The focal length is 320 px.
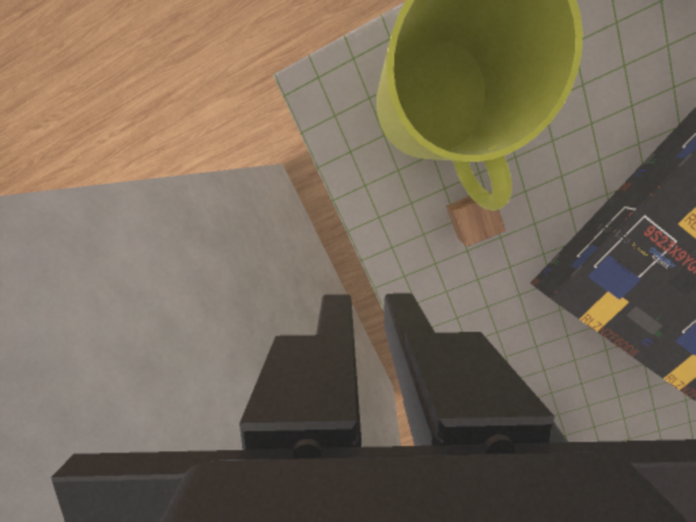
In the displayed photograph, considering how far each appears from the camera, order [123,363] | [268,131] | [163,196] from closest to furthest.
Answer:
1. [123,363]
2. [163,196]
3. [268,131]

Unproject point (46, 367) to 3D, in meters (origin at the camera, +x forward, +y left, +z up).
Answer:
(0.238, 0.221, -0.078)

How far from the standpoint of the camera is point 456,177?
260 millimetres

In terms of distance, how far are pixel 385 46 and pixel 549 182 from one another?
16.5 centimetres

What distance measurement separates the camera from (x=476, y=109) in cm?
24.1

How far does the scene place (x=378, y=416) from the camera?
101.8cm

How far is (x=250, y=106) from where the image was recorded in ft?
3.608

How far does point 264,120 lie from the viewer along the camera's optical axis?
3.646 ft

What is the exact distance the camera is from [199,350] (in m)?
0.392

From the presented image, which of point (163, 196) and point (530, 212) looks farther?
point (163, 196)

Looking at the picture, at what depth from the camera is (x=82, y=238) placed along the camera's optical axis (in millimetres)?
306

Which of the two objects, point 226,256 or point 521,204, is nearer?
point 521,204

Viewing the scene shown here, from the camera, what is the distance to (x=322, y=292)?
0.985 meters

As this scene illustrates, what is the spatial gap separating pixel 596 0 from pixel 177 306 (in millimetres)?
469

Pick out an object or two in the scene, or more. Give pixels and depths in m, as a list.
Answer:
- mug [477, 82]: 0.235 m
- block [473, 220]: 0.245 m

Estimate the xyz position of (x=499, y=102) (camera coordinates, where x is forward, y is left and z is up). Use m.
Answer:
(0.212, -0.099, 0.104)

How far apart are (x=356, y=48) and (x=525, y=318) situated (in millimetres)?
267

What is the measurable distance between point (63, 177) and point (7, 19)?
1.630 ft
